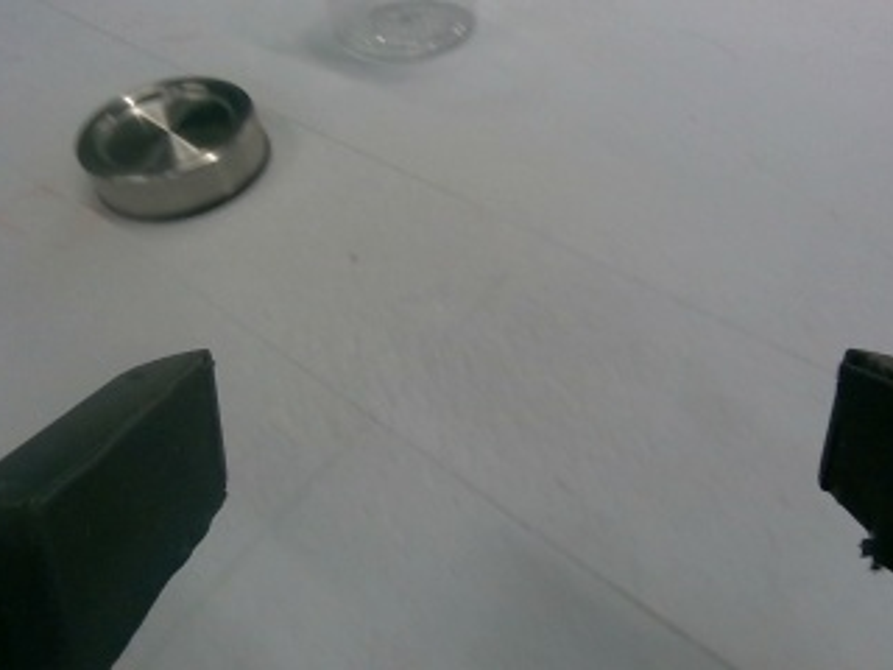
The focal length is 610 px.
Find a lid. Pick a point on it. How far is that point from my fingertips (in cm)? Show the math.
Where the fingertips would meet: at (513, 369), depth ≈ 11.2 cm
Lid: at (174, 143), depth ≈ 24.1 cm
Ahead = object depth - fingertip depth = 24.1 - 11.2 = 12.9 cm
Right of the fingertips ≈ -12.5 cm
Down from the fingertips ≈ -8.3 cm
Distance = √(ahead² + right² + down²) = √(12.9² + (-12.5)² + (-8.3)²) = 19.8 cm
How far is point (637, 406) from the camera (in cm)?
17.9
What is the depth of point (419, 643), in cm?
14.5
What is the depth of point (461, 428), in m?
0.18
